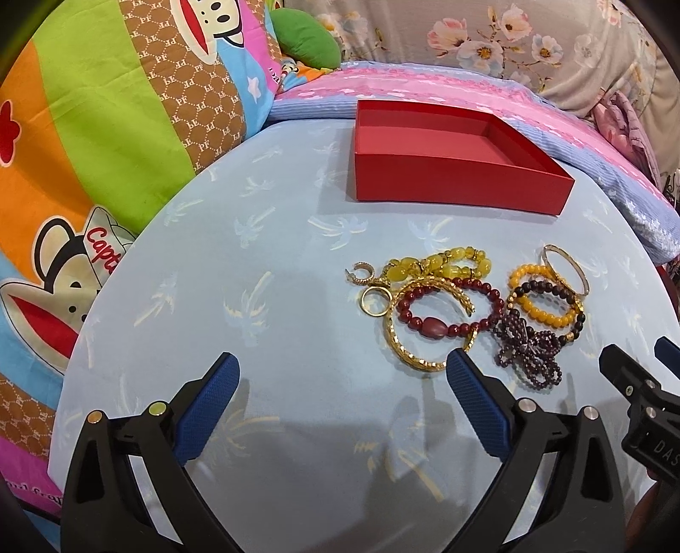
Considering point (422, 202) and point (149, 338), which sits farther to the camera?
point (422, 202)

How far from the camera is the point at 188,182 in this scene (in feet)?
0.95

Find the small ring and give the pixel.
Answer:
[374, 301]

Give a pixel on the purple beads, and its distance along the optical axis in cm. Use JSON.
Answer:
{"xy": [527, 353], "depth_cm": 12.1}

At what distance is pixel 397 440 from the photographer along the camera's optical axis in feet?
0.36

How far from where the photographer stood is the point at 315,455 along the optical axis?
0.11 metres

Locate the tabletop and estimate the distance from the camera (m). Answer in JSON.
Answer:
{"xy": [276, 323], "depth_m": 0.161}

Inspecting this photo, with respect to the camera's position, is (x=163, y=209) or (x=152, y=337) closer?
(x=152, y=337)

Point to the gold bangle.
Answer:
[419,332]

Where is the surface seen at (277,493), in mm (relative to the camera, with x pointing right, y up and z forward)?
(-31, -109, 94)

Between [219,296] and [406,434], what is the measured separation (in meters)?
0.15

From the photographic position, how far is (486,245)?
0.19m

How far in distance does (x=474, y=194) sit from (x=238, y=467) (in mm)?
279

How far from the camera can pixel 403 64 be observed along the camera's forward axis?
84.4 cm

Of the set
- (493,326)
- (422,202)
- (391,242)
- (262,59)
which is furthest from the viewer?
(262,59)

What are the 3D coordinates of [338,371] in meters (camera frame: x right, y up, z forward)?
(-0.001, -0.053, 0.139)

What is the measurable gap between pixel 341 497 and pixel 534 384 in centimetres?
12.6

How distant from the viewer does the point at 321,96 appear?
443mm

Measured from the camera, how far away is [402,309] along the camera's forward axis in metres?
0.16

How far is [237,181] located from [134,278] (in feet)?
0.55

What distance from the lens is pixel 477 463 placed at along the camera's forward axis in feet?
0.31

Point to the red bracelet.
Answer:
[451,311]
